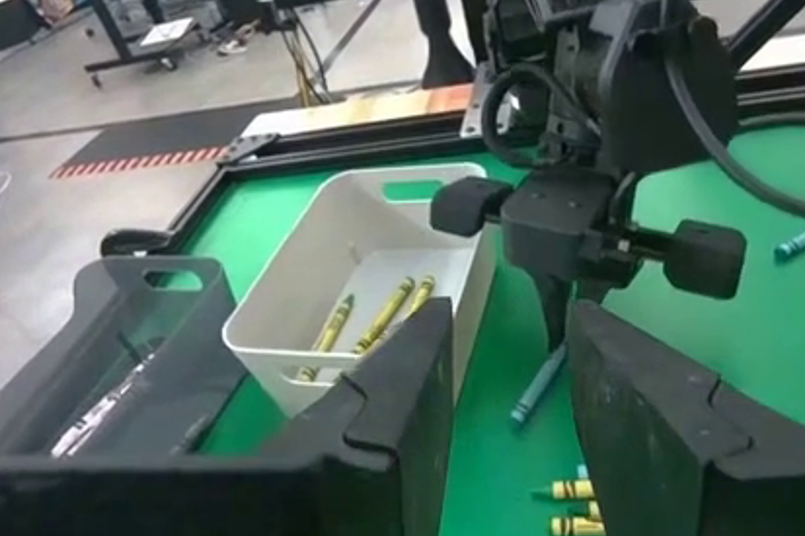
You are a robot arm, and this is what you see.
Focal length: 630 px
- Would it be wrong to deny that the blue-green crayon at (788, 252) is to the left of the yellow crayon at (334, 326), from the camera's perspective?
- no
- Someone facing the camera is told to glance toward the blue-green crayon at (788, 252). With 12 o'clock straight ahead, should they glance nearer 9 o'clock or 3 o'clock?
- 9 o'clock
